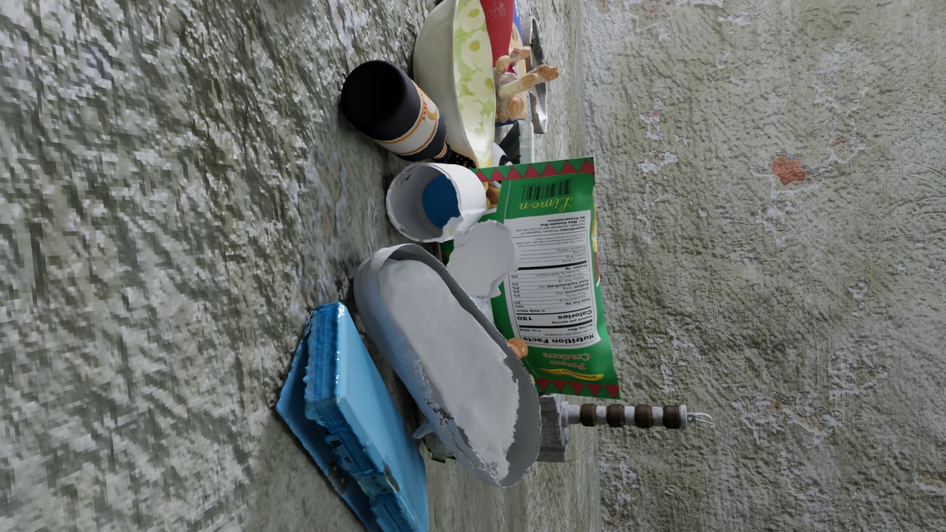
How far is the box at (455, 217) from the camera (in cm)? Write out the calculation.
Edge pixels: (403, 169), (515, 270)
True span ≈ 14.7 cm
Span in pixels = √((515 - 403)² + (270 - 169)²) = 151 px
Focal length ≈ 680 px
Depth = focal length · true span / span in pixels = 680 · 14.7 / 151 = 66.2 cm
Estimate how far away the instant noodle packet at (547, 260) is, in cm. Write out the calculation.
Edge pixels: (538, 161), (566, 394)
True span ≈ 25.2 cm
Span in pixels = √((566 - 538)² + (394 - 161)²) = 235 px
Depth = focal length · true span / span in pixels = 680 · 25.2 / 235 = 72.9 cm
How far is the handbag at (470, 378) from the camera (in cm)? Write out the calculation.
Edge pixels: (404, 303), (508, 462)
True span ≈ 19.0 cm
Span in pixels = √((508 - 404)² + (462 - 303)²) = 190 px
Depth = focal length · true span / span in pixels = 680 · 19.0 / 190 = 68.0 cm
